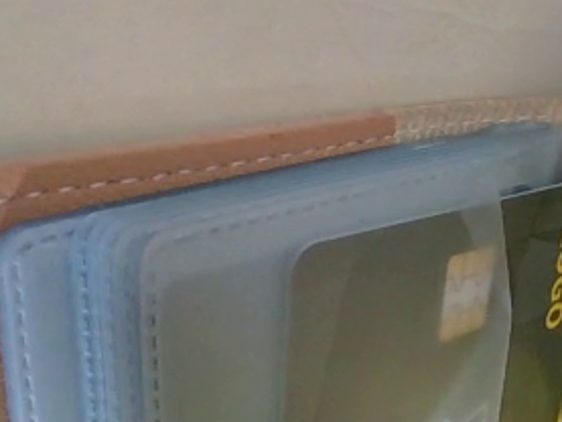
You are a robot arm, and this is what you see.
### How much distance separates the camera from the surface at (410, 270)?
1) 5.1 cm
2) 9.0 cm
2)

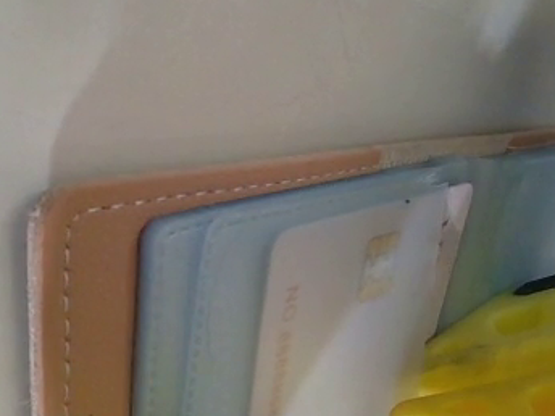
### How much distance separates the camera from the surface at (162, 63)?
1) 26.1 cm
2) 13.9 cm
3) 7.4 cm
3)

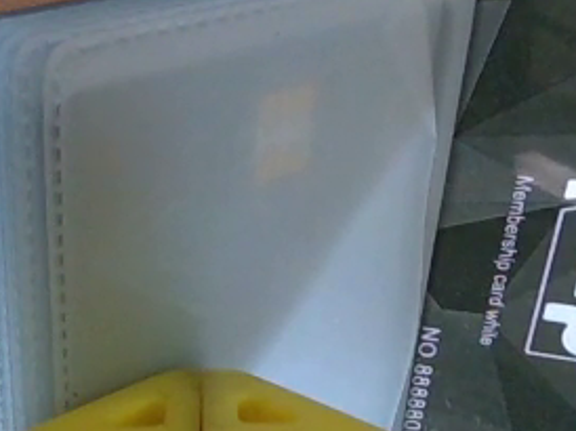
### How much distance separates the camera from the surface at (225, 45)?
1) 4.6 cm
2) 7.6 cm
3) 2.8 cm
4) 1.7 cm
2)

